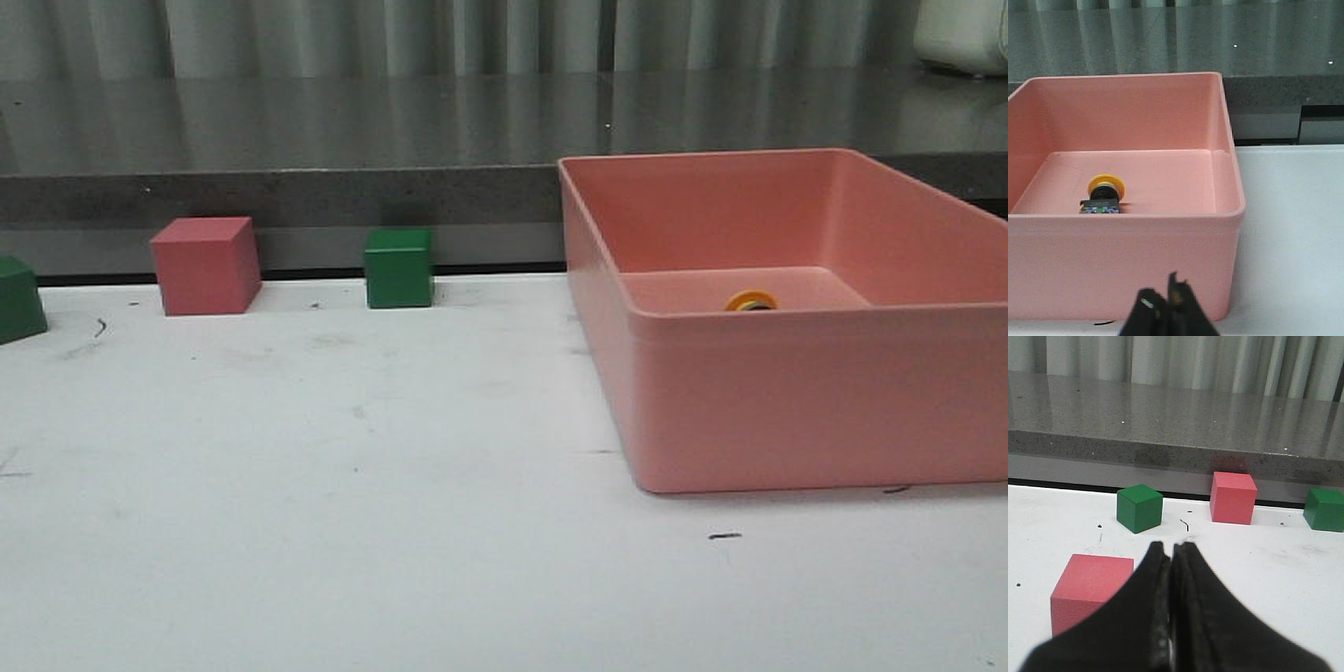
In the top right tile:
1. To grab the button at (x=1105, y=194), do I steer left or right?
Left.
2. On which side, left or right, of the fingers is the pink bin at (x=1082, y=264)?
Left.
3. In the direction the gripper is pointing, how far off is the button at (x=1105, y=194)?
30.6 cm.
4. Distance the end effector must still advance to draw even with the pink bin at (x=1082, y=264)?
16.4 cm.
